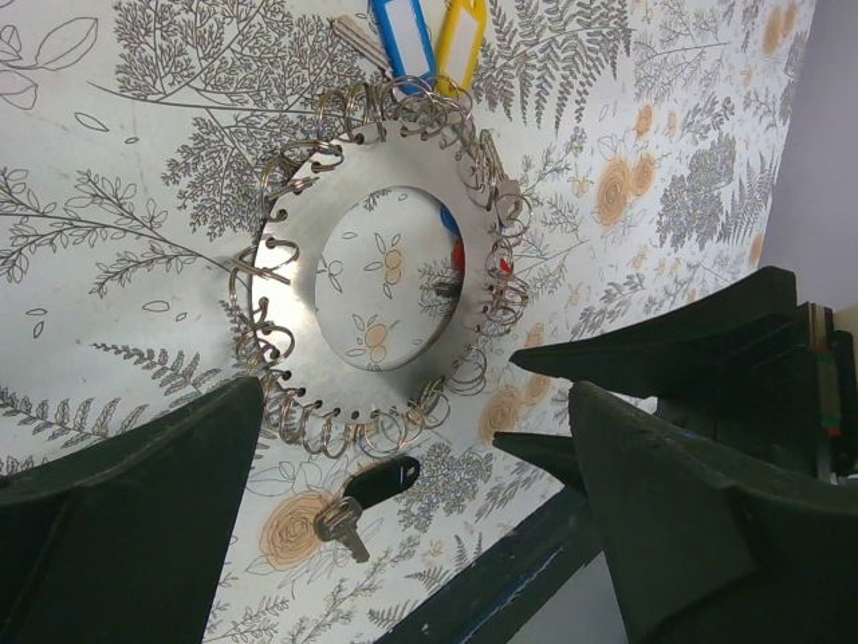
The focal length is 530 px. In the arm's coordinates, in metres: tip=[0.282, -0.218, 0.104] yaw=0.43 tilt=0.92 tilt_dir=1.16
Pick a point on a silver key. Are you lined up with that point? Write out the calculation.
Silver key: at (335, 523)
Going straight down, the gripper lands at: (265, 323)
Error right in the picture ≈ 0.029 m
Error up in the picture ≈ -0.111 m
Picture right, in the arm's axes = (cos(yaw), sin(yaw)) = (cos(0.43), sin(0.43)) = (0.909, 0.417)
Picture up, in the arm's axes = (-sin(yaw), cos(yaw)) = (-0.417, 0.909)
Move = error right × picture right + error up × picture up = 0.029 × (0.909, 0.417) + (-0.111) × (-0.417, 0.909) = (0.073, -0.089) m
Goal = tip + move = (0.282, -0.218) + (0.073, -0.089) = (0.355, -0.307) m
Length of the move = √(0.073² + (-0.089)²) = 0.115 m
Lined up (within 0.02 m)? 0.115 ≥ 0.02, so no
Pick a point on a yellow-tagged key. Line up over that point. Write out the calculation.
Yellow-tagged key: at (460, 43)
Going straight down, the gripper lands at: (265, 323)
Error right in the picture ≈ 0.101 m
Error up in the picture ≈ 0.111 m
Picture right, in the arm's axes = (cos(yaw), sin(yaw)) = (cos(0.43), sin(0.43)) = (0.909, 0.417)
Picture up, in the arm's axes = (-sin(yaw), cos(yaw)) = (-0.417, 0.909)
Move = error right × picture right + error up × picture up = 0.101 × (0.909, 0.417) + 0.111 × (-0.417, 0.909) = (0.046, 0.143) m
Goal = tip + move = (0.282, -0.218) + (0.046, 0.143) = (0.328, -0.075) m
Length of the move = √(0.046² + 0.143²) = 0.150 m
Lined up to begin with (within 0.02 m)? 0.150 ≥ 0.02, so no
